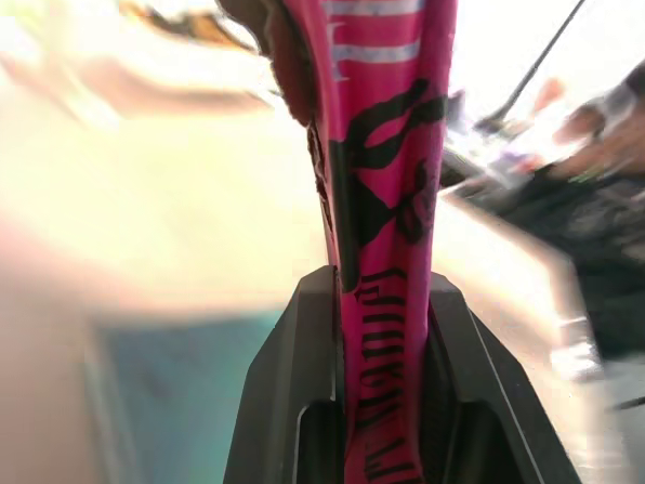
Q1. Between the point at (391, 238) and the point at (531, 328), how far is it (metres)? Digits only.
A1. 0.393

Q2. Distance of the point at (536, 353) from camera < 0.7 meters? Write 1 for yes and 0 for no.
A2. 1

Q3. Tell me by how much the point at (55, 55) is farther from the camera than the point at (118, 452). Measure in metres. Digits only.
A3. 0.247

